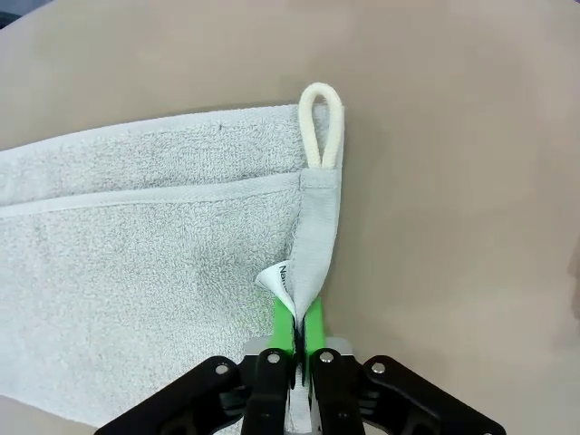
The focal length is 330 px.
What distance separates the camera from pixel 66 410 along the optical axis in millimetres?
189

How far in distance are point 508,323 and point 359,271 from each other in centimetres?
10.1

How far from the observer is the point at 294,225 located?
14.6 cm

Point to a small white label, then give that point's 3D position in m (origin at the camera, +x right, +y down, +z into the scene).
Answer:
[275,279], at (-0.006, 0.023, 0.134)

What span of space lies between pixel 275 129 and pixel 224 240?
0.186 feet

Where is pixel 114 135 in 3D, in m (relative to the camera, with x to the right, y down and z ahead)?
(-0.091, -0.046, 0.149)

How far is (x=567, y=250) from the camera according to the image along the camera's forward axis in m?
0.147

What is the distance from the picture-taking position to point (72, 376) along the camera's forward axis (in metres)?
0.178

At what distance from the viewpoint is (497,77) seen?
13.3 cm

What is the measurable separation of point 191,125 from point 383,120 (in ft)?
0.293

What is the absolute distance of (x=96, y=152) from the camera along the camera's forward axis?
0.151 meters

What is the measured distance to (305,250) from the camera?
0.133 m

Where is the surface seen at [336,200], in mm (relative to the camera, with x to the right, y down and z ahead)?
(19, -10, 137)

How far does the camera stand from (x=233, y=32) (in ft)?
0.450

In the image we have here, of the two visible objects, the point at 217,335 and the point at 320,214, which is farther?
the point at 217,335

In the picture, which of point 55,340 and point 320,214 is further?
point 55,340

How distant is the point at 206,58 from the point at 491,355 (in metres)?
0.227
